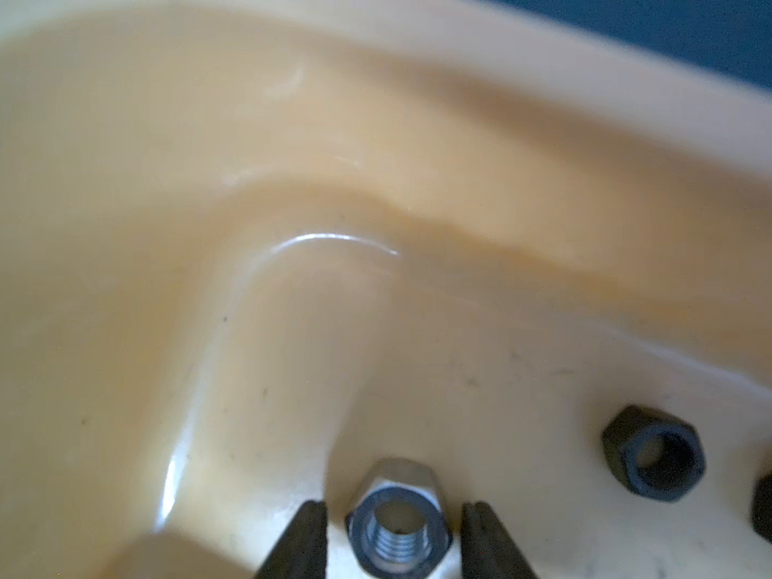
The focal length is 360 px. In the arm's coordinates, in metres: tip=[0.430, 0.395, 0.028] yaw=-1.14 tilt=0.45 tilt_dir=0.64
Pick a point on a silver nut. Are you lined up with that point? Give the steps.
Silver nut: at (399, 534)
Going straight down, the gripper lands at: (383, 522)
Error right in the picture ~ 0.003 m
Error up in the picture ~ -0.005 m
Picture right, in the arm's axes = (cos(yaw), sin(yaw)) = (cos(-1.14), sin(-1.14)) = (0.418, -0.909)
Picture up, in the arm's axes = (-sin(yaw), cos(yaw)) = (0.909, 0.418)
Move = error right * picture right + error up * picture up = 0.003 * (0.418, -0.909) + (-0.005) * (0.909, 0.418) = (-0.003, -0.005) m
Target = tip + move = (0.430, 0.395) + (-0.003, -0.005) = (0.427, 0.390) m
Distance to move = sqrt((-0.003)**2 + (-0.005)**2) = 0.006 m
Lined up (within 0.02 m)? 0.006 < 0.02, so yes
